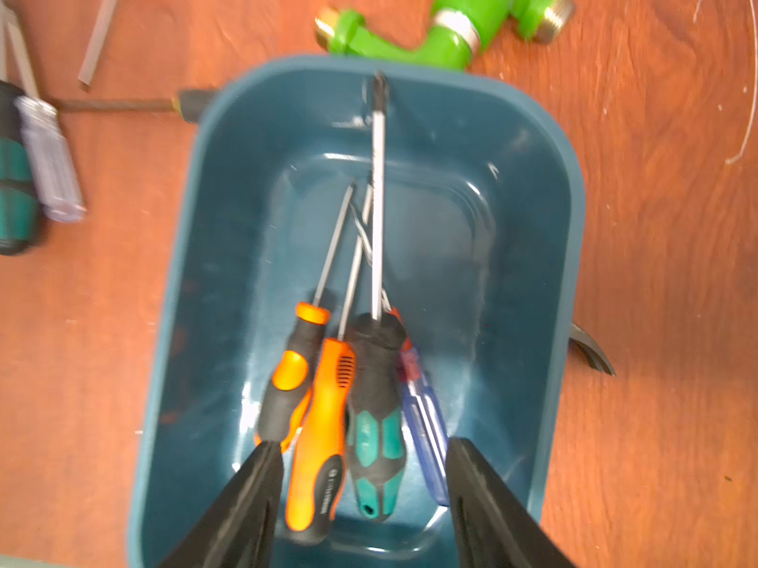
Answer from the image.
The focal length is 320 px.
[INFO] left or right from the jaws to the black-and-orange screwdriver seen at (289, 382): Left.
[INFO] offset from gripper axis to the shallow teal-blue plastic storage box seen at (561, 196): Right 3.0 in, up 2.3 in.
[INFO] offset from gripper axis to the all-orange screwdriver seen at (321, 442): Left 1.0 in, down 2.0 in.
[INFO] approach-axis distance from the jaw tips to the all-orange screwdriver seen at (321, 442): 1.8 in.
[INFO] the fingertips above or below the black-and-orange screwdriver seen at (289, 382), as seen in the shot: Below.
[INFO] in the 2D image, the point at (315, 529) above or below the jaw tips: Below.
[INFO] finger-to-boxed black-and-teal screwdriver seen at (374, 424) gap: 2.6 in.
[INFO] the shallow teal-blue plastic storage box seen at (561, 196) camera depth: 5.1 in.
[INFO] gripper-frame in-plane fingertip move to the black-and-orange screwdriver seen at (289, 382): Left 1.8 in, down 1.3 in.
